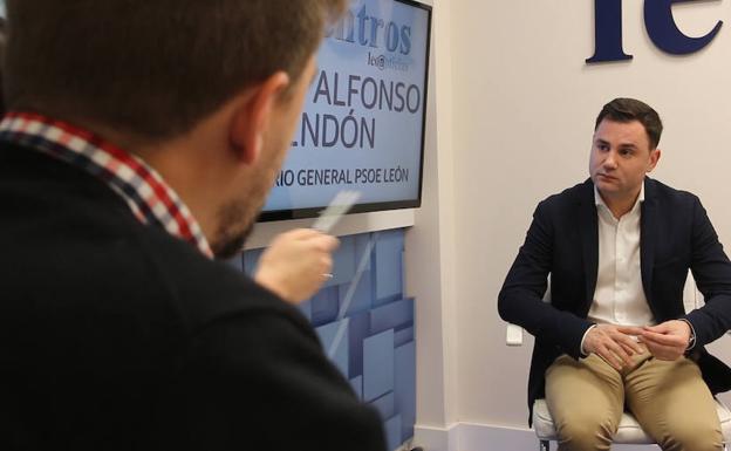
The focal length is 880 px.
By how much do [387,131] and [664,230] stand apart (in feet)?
3.50

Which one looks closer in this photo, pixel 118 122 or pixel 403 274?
pixel 118 122

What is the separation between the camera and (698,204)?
2.91 metres

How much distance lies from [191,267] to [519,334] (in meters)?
2.38

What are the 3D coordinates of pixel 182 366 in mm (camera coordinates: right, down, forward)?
(-106, 81, 507)

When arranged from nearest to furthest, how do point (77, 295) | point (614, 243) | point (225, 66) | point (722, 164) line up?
point (77, 295) → point (225, 66) → point (614, 243) → point (722, 164)

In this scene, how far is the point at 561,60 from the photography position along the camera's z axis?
371 cm

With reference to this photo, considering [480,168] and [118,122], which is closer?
[118,122]

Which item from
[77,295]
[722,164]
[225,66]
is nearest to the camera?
[77,295]

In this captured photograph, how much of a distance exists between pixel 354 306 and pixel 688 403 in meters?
1.30

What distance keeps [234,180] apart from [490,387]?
3426 millimetres

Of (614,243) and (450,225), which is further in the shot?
(450,225)

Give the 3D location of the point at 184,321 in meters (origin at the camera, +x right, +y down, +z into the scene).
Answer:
(-0.11, 0.06, 0.51)

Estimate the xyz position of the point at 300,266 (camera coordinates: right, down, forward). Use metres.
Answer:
(-0.08, 0.05, 1.14)

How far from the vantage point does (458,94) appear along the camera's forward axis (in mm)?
3916

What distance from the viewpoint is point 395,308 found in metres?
3.70

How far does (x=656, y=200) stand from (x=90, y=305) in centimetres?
262

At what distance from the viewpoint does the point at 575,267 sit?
2.88 metres

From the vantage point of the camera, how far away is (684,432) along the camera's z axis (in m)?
2.57

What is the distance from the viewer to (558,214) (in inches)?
115

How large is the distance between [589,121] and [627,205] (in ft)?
2.79

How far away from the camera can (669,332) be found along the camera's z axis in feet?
8.62

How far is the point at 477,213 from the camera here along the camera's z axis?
153 inches
